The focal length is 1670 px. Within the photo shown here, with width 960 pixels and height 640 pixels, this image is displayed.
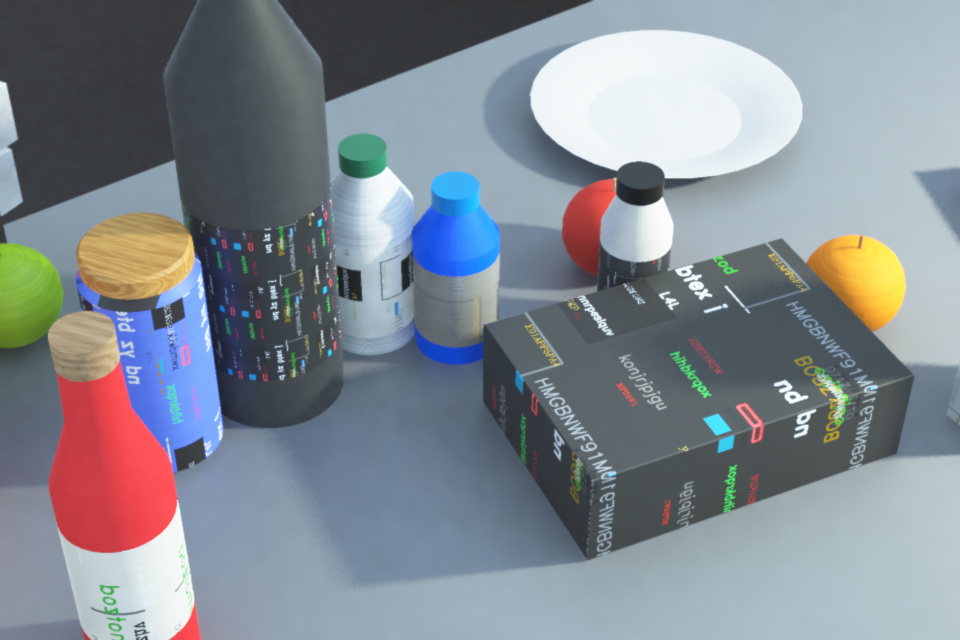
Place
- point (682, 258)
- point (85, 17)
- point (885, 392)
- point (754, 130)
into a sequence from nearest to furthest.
point (885, 392), point (682, 258), point (754, 130), point (85, 17)

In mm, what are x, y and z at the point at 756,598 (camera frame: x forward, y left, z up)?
(938, -156, -157)

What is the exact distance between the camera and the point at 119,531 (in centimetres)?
80.2

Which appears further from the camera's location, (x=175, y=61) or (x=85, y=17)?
(x=85, y=17)

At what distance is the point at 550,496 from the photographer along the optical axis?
989 millimetres

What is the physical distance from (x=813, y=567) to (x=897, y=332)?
0.738 ft

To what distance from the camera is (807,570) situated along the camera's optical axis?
954mm

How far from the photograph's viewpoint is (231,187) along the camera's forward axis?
3.032 feet

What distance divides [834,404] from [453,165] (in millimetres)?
406

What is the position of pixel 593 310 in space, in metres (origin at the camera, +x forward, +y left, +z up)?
(1.028, -0.070, 0.006)

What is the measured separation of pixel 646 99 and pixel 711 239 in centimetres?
18.1

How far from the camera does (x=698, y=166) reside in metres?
1.239

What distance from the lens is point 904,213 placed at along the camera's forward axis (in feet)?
3.989

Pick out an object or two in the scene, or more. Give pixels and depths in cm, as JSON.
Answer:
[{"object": "box", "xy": [691, 394], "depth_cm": 97.0}]

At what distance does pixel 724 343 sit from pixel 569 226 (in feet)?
0.566

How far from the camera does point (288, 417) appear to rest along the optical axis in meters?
1.039

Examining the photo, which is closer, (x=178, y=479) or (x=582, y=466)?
(x=582, y=466)

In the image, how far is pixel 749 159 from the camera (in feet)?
4.063
